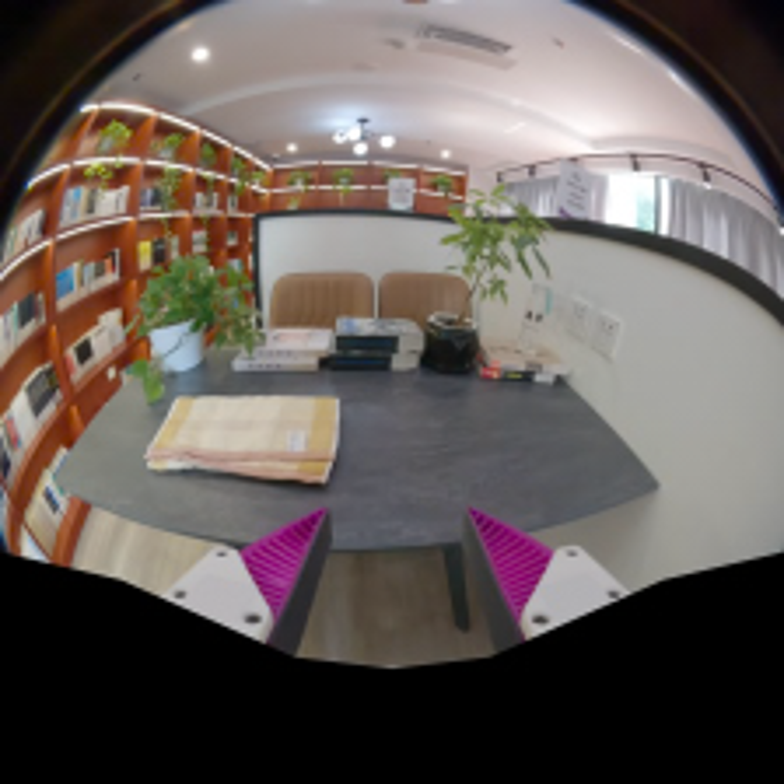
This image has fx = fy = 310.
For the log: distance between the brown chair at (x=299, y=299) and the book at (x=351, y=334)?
Around 56.2 centimeters

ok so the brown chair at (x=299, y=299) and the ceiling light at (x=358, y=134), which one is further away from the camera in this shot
The ceiling light

